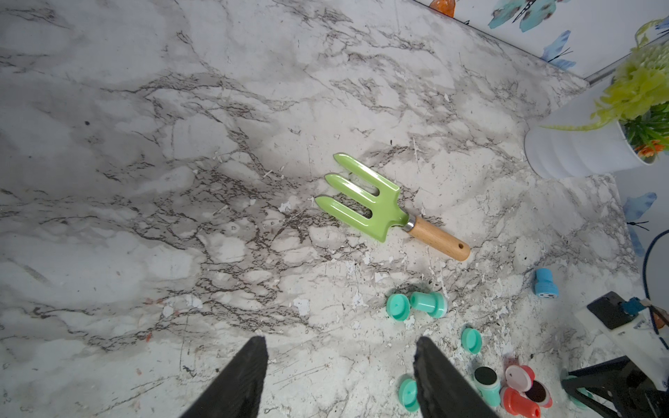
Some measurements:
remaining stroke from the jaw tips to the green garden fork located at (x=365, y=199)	0.177 m.
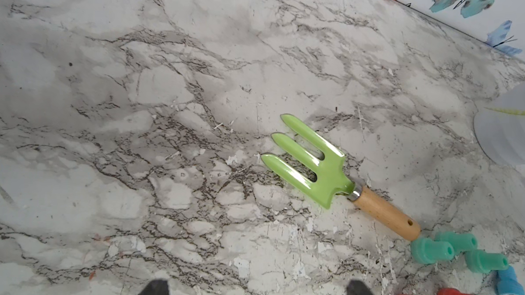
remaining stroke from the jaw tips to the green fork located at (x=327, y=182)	0.195 m.
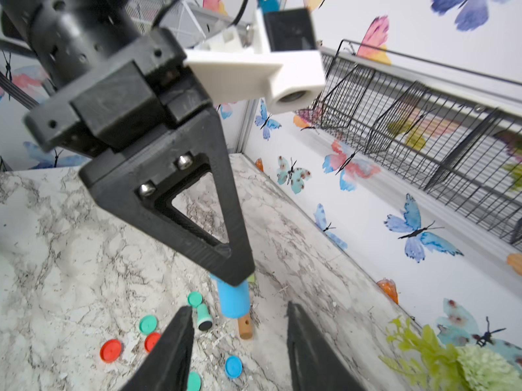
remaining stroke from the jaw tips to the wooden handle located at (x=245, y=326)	0.169 m.
